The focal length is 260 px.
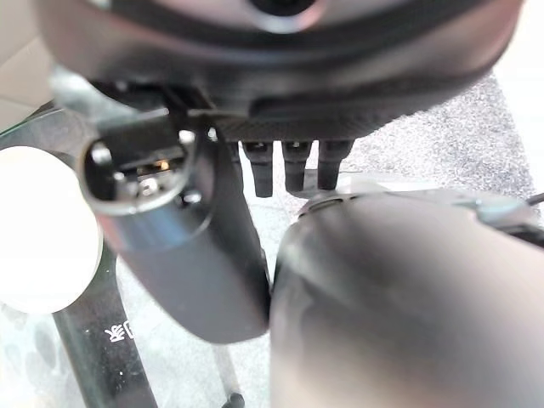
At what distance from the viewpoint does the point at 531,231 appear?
0.112 m

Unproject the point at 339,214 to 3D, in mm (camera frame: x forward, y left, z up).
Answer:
(119, -32, -1)

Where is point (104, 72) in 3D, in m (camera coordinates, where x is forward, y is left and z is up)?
(0.045, 0.029, 0.025)

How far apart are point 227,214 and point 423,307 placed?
0.058 m

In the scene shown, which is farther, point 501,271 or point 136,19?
point 501,271

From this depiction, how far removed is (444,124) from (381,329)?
55.1cm

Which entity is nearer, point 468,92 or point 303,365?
point 303,365

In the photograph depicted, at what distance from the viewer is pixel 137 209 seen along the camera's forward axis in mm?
48

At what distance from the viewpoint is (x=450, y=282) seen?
0.083m

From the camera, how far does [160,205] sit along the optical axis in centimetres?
4.9

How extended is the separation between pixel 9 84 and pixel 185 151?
2.060ft

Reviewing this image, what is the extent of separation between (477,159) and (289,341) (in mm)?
571

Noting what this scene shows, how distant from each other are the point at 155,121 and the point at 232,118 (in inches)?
0.73

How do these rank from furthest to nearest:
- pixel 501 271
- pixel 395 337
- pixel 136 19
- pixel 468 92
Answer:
pixel 468 92
pixel 501 271
pixel 395 337
pixel 136 19

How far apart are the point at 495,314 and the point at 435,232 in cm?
3.6

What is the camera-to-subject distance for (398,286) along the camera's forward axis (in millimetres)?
77

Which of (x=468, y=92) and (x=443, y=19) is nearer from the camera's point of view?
(x=443, y=19)

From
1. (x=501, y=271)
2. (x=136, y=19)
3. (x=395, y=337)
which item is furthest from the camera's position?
(x=501, y=271)

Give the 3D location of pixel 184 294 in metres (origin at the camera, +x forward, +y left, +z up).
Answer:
(0.068, 0.023, -0.022)

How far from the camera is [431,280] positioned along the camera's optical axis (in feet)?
0.272

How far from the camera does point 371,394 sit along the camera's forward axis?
0.054 m

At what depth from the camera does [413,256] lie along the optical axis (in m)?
0.091

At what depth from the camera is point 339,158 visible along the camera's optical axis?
124 mm
